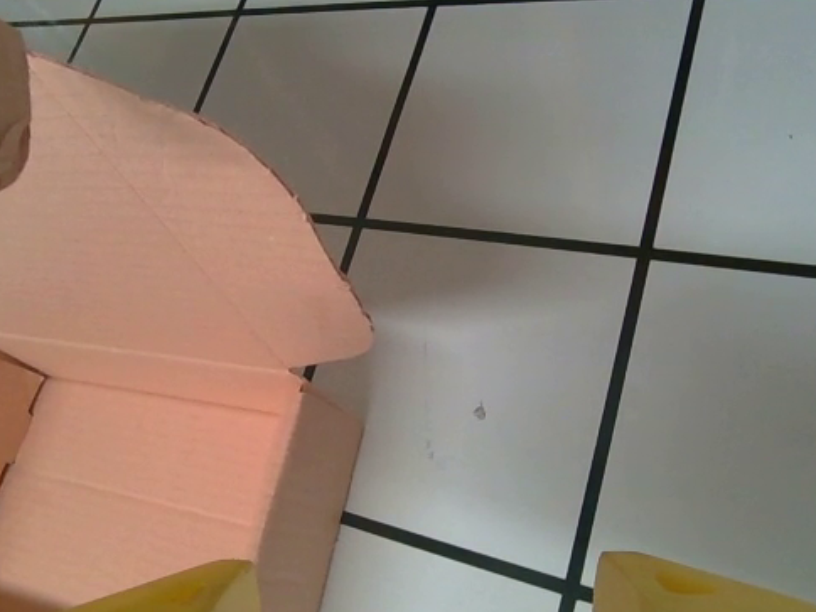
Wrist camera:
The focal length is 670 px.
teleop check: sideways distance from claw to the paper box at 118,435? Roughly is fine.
left by 4 inches
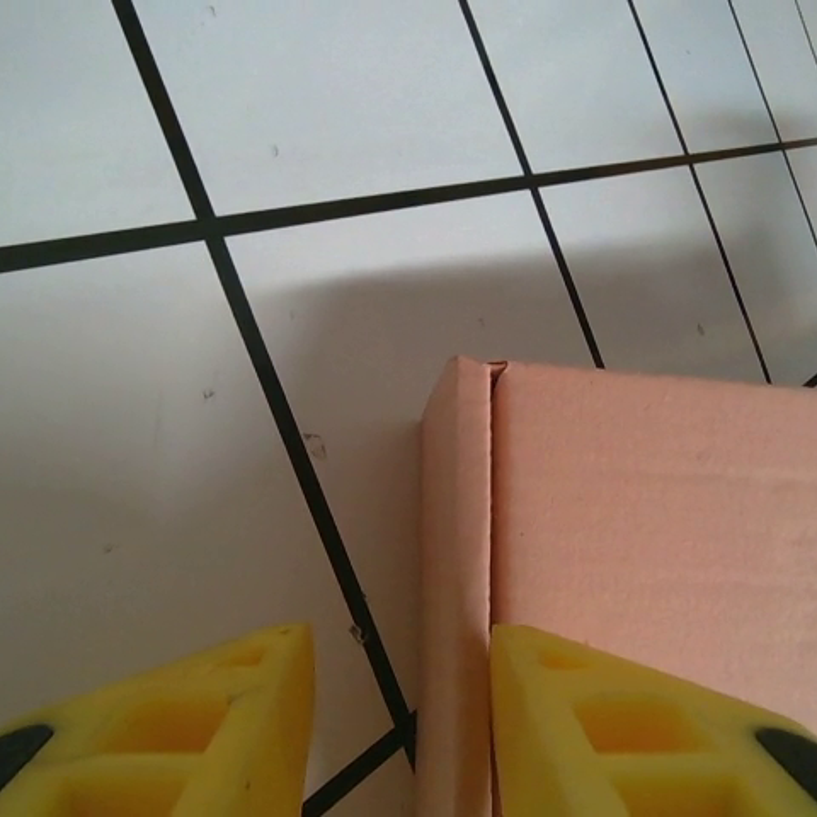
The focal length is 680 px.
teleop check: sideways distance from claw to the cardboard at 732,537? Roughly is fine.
right by 2 inches
